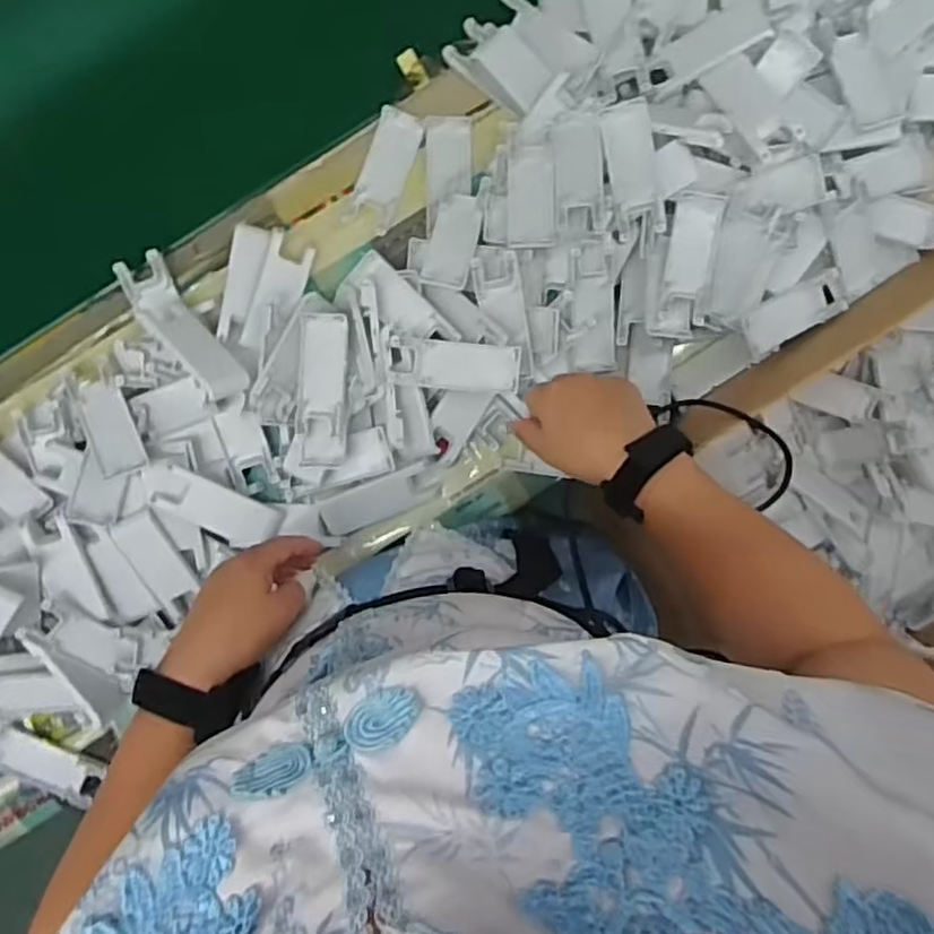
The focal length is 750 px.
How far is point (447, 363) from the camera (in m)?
0.604
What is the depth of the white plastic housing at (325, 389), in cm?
62.2
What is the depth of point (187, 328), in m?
0.607
